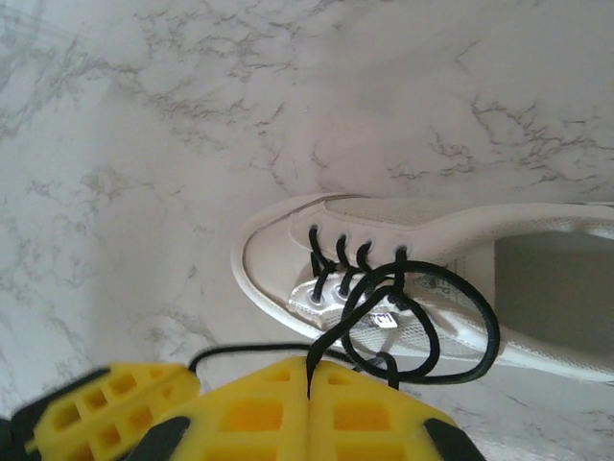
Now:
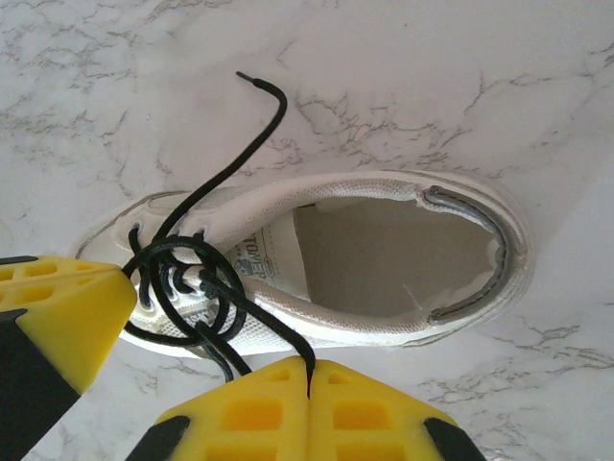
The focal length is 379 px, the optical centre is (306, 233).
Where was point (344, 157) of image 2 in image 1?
[524, 171]
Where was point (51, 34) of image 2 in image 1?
[213, 22]
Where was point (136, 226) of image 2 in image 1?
[315, 226]
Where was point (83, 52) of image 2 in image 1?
[244, 41]
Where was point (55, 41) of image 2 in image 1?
[216, 30]
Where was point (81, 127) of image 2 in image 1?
[236, 114]
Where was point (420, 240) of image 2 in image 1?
[608, 268]
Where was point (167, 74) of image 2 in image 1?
[330, 68]
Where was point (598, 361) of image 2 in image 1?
out of view
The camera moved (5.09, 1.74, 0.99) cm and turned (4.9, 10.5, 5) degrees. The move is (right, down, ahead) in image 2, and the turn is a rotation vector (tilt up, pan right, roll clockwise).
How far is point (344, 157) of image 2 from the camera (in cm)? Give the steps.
In image 1: (524, 171)
Lens distortion: small
Without the rotation = (524, 171) rotated by (-4.9, -10.5, -5) degrees = (434, 193)
Disparity in x = 434 - 344 = 90 px
Pixels from centre = 434 - 306 = 128 px
Depth = (focal length * move right - pixels from centre * move ahead) / disparity = (379 * 5.09 - 128 * 0.99) / 90 = (1929.11 - 126.72) / 90 = 1802.39 / 90 = 20.0 cm
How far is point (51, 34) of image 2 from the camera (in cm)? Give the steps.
In image 1: (213, 22)
Lens distortion: small
Without the rotation = (213, 22) rotated by (-4.9, -10.5, -5) degrees = (123, 62)
Disparity in x = 123 - 51 = 72 px
Pixels from centre = 123 - 306 = -183 px
Depth = (focal length * move right - pixels from centre * move ahead) / disparity = (379 * 5.09 - (-183) * 0.99) / 72 = (1929.11 - (-181.17)) / 72 = 2110.28 / 72 = 29.3 cm
